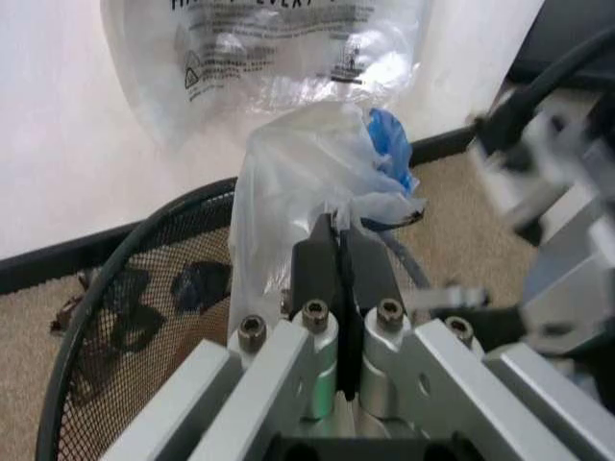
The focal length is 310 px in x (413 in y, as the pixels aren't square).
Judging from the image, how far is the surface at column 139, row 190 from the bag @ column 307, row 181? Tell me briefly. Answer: Approximately 36.8 cm.
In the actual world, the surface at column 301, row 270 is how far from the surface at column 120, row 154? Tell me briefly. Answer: Roughly 38.1 cm.
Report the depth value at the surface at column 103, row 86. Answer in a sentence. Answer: That's 33.8 cm.
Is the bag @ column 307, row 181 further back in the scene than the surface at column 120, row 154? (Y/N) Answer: N
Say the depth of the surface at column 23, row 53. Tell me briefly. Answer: Approximately 29.4 cm.
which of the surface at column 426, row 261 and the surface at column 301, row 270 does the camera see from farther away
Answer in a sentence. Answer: The surface at column 426, row 261, it's more distant.
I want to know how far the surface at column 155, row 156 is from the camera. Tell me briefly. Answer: About 41.4 cm from the camera.
